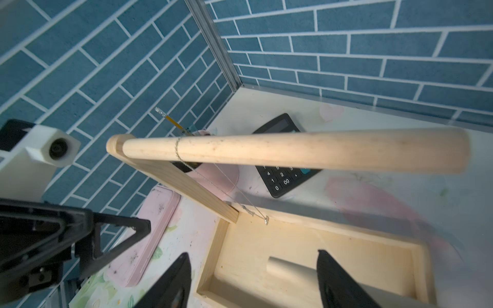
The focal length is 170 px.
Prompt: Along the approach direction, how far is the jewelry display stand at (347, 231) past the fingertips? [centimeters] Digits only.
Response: 12.1

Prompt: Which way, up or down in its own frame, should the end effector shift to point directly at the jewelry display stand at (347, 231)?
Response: down

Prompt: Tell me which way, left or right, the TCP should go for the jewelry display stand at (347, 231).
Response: right

